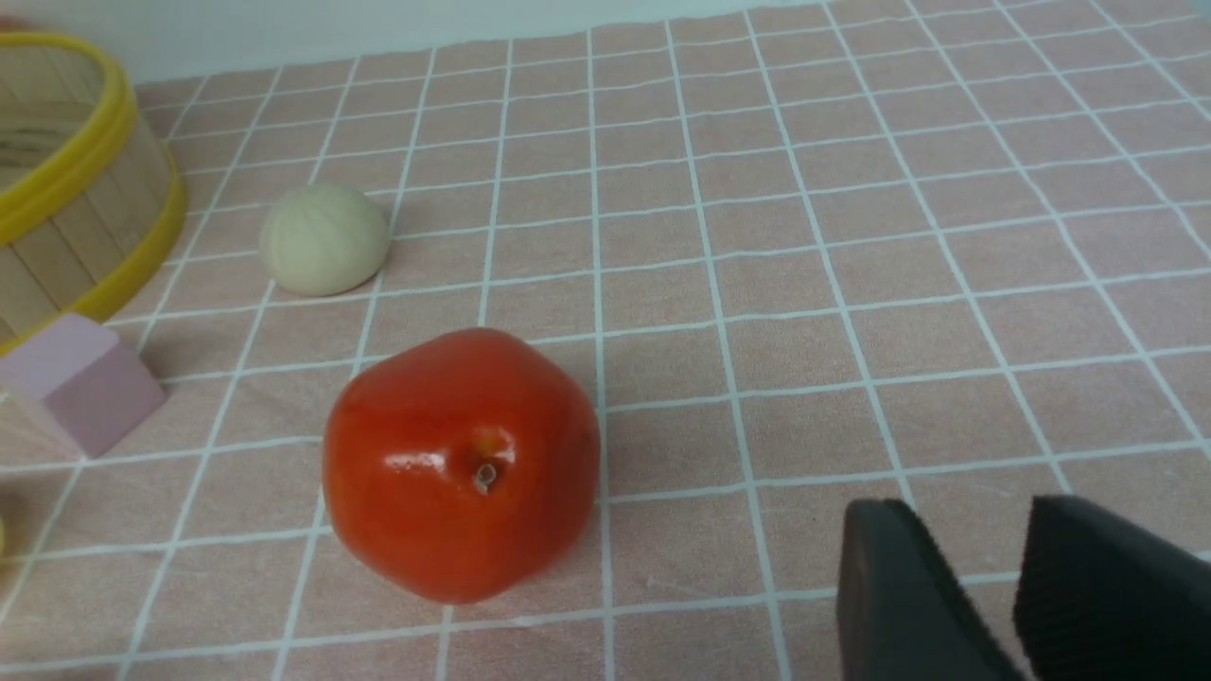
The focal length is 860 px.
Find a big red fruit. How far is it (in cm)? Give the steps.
Position in the image: (460, 436)
Edge pixels: (333, 525), (593, 409)
Size in pixels = √((593 - 333)² + (525 - 409)²) = 285 px
Real size ≈ 7.9 cm
Distance from the camera = focal length × real size / size in pixels = 860 × 7.9 / 285 = 23.8 cm
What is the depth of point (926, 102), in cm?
45.1
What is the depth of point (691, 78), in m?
0.488
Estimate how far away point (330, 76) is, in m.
0.531
